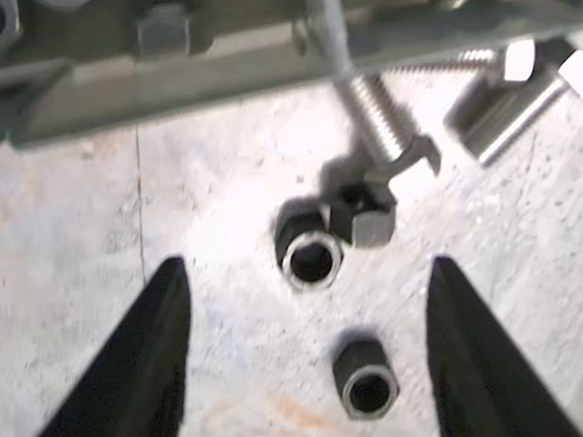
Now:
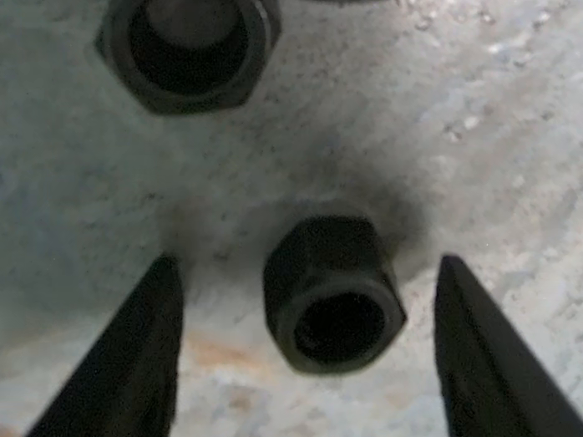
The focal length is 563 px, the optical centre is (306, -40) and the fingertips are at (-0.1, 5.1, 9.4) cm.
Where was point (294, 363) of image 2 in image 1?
[349, 414]
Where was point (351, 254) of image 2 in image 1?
[373, 359]
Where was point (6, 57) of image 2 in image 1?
[232, 269]
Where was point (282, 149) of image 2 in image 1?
[341, 306]
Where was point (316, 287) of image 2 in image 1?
[359, 370]
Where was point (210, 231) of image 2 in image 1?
[308, 349]
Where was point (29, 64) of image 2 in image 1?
[240, 271]
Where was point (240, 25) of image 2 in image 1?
[326, 253]
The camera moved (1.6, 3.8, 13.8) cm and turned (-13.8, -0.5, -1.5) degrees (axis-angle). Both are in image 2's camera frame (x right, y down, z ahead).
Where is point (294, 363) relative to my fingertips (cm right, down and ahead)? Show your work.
Same point in image 1: (349, 414)
Lens distortion: small, but non-square pixels can throw off triangulation
Depth ≈ 8.9 cm
Right of the camera ≈ -0.2 cm
Down from the camera ≈ 6.0 cm
Offset = (right, down, depth) - fingertips = (-0.2, 6.0, 8.9) - (-0.1, 5.1, 9.4) = (-0.1, 0.9, -0.5) cm
Between the fingers? yes
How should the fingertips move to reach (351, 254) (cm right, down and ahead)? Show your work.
Same point in image 1: (373, 359)
Lens distortion: small, but non-square pixels can throw off triangulation
Depth ≈ 8.8 cm
Right of the camera ≈ 0.7 cm
Down from the camera ≈ 4.3 cm
Offset = (right, down, depth) - fingertips = (0.7, 4.3, 8.8) - (-0.1, 5.1, 9.4) = (0.8, -0.8, -0.6) cm
Between the fingers? yes
